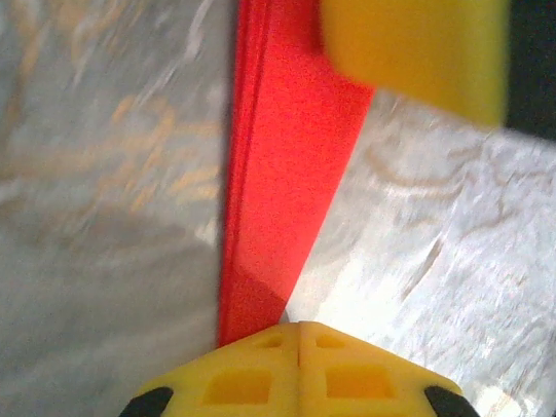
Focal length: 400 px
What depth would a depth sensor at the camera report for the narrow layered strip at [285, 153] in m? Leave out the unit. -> 0.079
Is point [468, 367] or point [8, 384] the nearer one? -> point [8, 384]
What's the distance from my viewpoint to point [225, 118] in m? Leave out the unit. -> 0.073
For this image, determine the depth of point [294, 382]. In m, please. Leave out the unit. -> 0.065
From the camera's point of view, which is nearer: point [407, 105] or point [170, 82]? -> point [170, 82]
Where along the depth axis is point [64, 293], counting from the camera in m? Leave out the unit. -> 0.062
